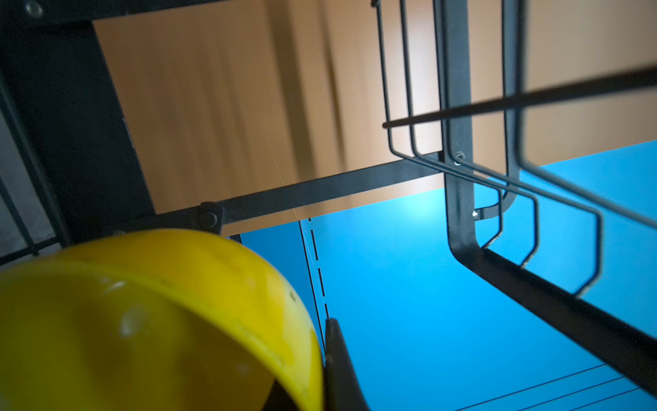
Camera distance of the surface at column 395, row 321? Close to 11.9 in.
By how much does the camera's distance to the surface at column 371, row 344 exceed its distance to the surface at column 322, row 73? By about 5.5 in.
Please tell me the depth of the surface at column 543, row 341 as seen from the camera. Around 13.4 in.
If I drew a straight line from the surface at column 371, row 344 to the surface at column 464, row 278, how long would it be? 5.8 in or so.
Estimate the camera's range to the surface at column 333, row 379. That's 2.5 in.
Is the surface at column 464, row 278 further away from the camera than the surface at column 349, row 53? Reply YES or NO. YES
Straight-line distance, the surface at column 349, row 53 to the surface at column 333, row 379? About 6.8 in.
